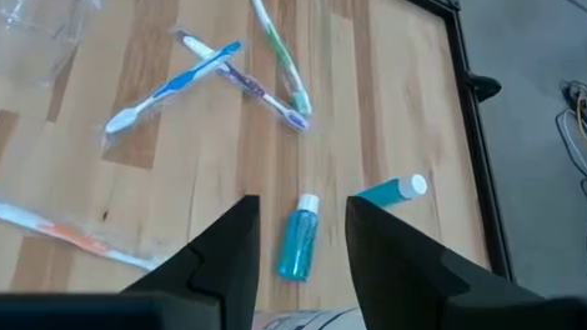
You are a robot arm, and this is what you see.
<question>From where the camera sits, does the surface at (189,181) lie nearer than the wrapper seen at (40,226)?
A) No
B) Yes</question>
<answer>A) No</answer>
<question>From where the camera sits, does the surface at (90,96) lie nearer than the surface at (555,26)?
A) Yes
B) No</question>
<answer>A) Yes</answer>
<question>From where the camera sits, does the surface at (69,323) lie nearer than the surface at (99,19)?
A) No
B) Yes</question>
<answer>B) Yes</answer>
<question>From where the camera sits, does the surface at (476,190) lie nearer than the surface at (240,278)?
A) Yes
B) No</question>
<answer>B) No</answer>
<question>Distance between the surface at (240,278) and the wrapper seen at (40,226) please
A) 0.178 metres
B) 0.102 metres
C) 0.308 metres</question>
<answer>C) 0.308 metres</answer>
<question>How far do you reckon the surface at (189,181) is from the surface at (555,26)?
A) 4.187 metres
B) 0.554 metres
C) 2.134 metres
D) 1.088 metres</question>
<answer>A) 4.187 metres</answer>
